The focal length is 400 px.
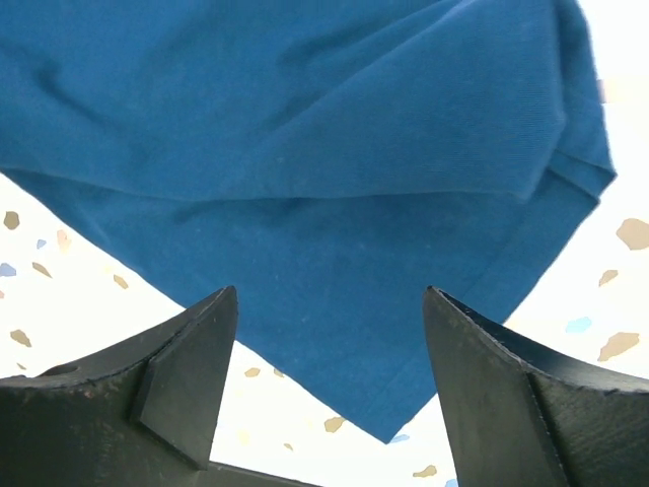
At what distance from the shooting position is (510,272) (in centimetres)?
22.1

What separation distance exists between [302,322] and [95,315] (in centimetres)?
15.3

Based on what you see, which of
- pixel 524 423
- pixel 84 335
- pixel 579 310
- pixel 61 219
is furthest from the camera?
pixel 84 335

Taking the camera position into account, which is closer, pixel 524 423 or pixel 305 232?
pixel 524 423

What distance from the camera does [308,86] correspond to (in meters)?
0.201

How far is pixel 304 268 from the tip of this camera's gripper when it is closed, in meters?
0.092

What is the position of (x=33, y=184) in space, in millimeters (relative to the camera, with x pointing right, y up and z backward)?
(-189, 41, -249)

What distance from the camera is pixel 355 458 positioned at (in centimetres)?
28.6

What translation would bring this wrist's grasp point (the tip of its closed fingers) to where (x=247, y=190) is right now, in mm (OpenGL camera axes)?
(-44, 50, -65)

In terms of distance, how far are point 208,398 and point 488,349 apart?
0.258 ft

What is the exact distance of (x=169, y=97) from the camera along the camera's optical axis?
21.7cm

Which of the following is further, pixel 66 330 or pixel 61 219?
pixel 66 330

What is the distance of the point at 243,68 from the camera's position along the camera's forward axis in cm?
20.5

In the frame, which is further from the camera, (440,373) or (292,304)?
(292,304)

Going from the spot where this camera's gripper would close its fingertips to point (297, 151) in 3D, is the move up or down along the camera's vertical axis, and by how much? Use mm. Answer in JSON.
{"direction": "up", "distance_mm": 68}

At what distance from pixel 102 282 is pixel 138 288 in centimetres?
2.7

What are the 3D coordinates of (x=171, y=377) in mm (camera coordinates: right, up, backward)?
(-36, -29, -90)

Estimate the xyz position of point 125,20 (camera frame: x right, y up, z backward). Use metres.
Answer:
(-0.109, 0.121, -0.208)

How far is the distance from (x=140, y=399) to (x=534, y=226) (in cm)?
20.1

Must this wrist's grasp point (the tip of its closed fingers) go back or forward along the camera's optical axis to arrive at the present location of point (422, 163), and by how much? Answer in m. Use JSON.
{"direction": "forward", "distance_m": 0.041}

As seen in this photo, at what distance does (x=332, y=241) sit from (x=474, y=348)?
141 mm

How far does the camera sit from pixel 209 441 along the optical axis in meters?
0.117

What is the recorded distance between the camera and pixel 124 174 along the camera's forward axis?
0.747 feet

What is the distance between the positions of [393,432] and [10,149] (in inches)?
11.68

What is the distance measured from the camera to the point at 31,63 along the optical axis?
22.0cm

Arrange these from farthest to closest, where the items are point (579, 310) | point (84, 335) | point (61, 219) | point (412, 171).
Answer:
point (84, 335), point (61, 219), point (579, 310), point (412, 171)

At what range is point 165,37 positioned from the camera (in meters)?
0.207
